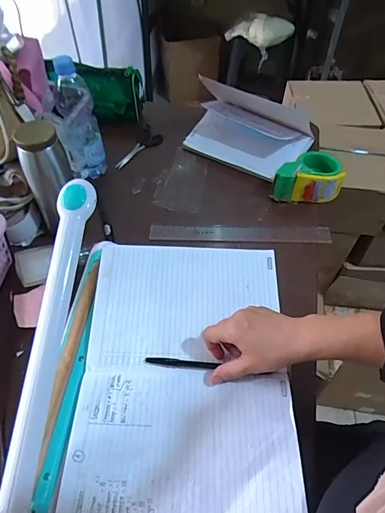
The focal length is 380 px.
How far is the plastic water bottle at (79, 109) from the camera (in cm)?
70.8
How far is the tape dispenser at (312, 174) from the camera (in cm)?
74.9
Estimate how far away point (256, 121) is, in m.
0.74
